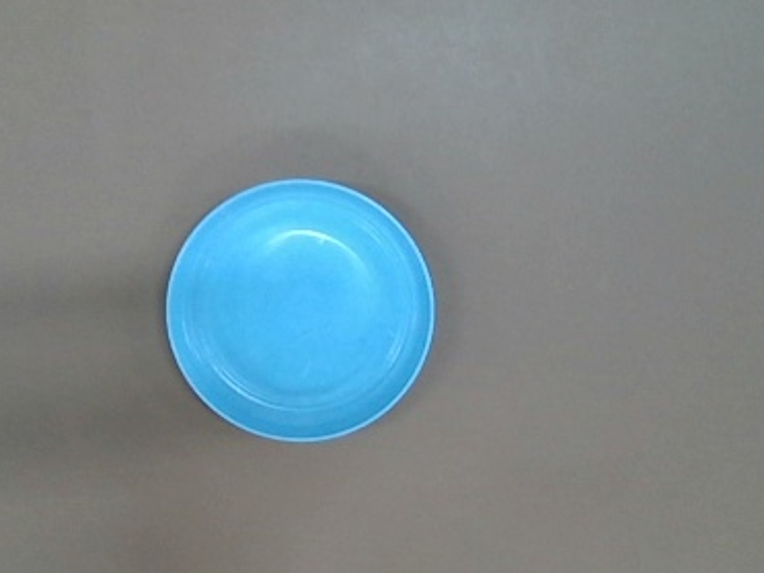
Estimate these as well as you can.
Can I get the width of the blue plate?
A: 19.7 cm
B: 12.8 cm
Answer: A: 19.7 cm
